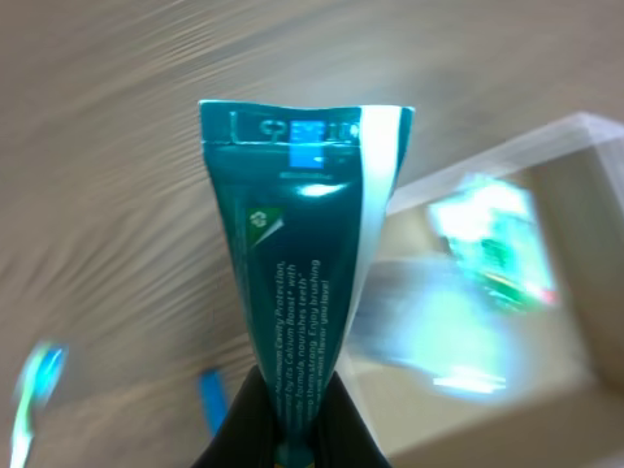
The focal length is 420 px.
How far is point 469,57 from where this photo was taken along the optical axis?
0.33 metres

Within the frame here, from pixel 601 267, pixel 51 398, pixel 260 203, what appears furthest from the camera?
pixel 51 398

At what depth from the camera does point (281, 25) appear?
32.0 centimetres

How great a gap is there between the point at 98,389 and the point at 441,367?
0.26 meters

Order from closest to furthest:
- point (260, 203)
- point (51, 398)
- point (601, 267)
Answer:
1. point (260, 203)
2. point (601, 267)
3. point (51, 398)

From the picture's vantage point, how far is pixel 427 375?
0.33m

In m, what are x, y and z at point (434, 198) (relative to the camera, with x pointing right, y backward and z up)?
(0.093, -0.324, 0.027)

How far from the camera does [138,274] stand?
317 millimetres

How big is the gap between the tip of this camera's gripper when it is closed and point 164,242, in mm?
249

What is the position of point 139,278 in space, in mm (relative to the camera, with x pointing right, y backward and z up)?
(-131, -317, -34)

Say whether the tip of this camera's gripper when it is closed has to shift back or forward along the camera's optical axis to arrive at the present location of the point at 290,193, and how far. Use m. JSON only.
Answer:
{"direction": "back", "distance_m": 0.034}

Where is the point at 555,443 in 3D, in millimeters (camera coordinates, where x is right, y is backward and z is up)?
(155, -271, -134)

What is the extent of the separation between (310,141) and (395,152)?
0.043 ft

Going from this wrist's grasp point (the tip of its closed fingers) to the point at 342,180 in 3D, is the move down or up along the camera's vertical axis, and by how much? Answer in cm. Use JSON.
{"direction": "up", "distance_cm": 4.2}

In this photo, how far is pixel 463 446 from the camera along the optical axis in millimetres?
307

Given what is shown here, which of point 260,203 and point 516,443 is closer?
point 260,203

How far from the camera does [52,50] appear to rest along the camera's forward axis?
1.030 feet

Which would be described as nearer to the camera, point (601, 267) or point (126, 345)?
point (601, 267)

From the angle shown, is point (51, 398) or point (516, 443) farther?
point (51, 398)

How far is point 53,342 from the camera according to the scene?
0.32 meters

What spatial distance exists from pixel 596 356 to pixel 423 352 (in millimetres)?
127

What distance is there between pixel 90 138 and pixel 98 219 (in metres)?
0.06

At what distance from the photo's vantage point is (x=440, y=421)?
32.6cm

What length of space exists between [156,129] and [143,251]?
0.307 ft

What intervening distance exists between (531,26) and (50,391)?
46.4cm

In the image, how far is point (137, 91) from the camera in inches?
12.47

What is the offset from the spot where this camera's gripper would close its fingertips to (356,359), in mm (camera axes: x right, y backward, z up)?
(38, -228, -62)
